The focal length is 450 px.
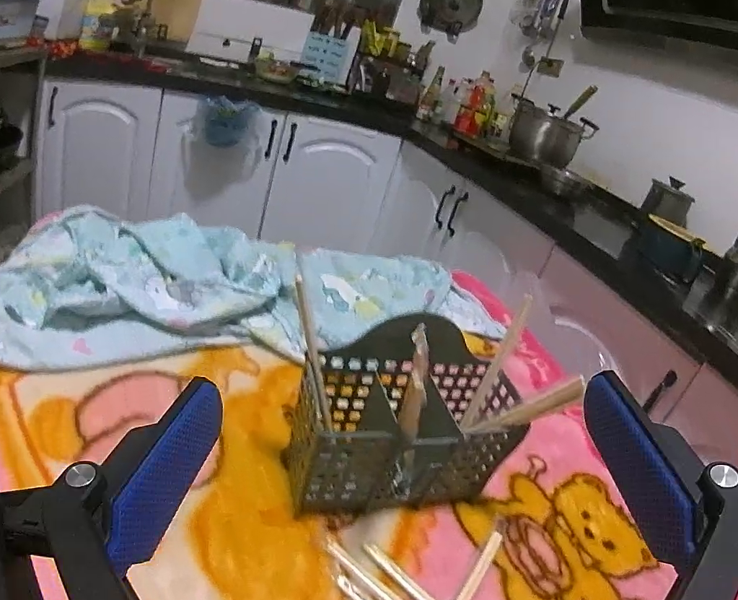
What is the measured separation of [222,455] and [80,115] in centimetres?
127.4

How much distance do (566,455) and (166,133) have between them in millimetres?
1340

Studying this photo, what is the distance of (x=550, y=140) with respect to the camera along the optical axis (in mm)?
1161

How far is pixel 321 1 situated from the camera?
1.603 metres

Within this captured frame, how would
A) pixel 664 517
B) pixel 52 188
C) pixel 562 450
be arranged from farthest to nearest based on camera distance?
1. pixel 52 188
2. pixel 562 450
3. pixel 664 517

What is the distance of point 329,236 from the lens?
158.5 centimetres

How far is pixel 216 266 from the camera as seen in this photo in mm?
524

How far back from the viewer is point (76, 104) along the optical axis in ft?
3.504

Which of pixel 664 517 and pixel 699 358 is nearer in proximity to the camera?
pixel 664 517

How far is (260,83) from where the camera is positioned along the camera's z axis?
137.7 centimetres

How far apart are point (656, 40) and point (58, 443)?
67.29 inches

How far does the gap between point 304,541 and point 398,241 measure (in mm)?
1210

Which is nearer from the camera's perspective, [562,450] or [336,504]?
[336,504]

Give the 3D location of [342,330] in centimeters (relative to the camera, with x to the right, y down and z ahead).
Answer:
(-3.2, 3.7, 53.7)

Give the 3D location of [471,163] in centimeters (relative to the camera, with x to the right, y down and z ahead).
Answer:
(25.8, -34.4, 106.8)

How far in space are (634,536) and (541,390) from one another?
0.825ft

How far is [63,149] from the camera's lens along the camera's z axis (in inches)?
44.14

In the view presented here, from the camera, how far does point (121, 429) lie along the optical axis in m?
0.337

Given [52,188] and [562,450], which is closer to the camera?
[562,450]

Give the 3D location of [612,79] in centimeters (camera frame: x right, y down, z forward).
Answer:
(84.6, -76.0, 124.4)

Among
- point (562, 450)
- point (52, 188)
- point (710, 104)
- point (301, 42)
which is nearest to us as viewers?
point (562, 450)

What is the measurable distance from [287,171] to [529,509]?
1.269 metres

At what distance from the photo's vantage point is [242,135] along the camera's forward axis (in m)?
1.229
